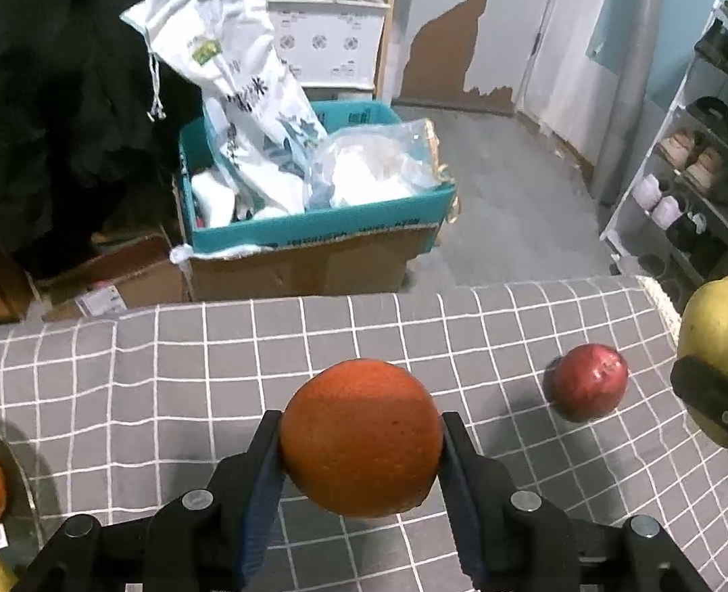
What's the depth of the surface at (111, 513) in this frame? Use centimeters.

approx. 20.6 centimeters

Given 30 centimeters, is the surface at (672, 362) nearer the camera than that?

no

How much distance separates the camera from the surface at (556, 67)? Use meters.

approx. 1.451 meters

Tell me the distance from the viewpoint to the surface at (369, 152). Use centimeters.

approx. 52.1 centimeters

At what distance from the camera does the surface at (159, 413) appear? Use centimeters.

approx. 26.2 centimeters

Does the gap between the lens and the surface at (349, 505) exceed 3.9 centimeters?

yes

